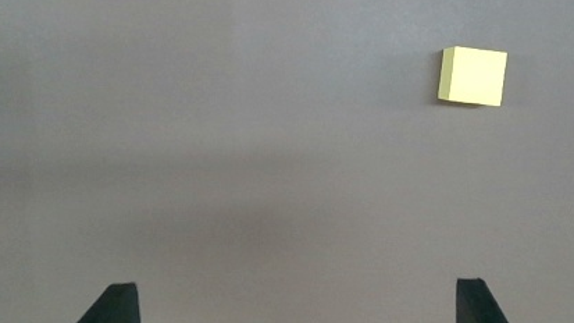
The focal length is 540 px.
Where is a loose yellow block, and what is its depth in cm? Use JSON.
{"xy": [473, 75], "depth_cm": 60.7}
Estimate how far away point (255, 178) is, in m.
0.670
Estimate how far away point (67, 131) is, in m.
0.663
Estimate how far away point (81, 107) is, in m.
0.662
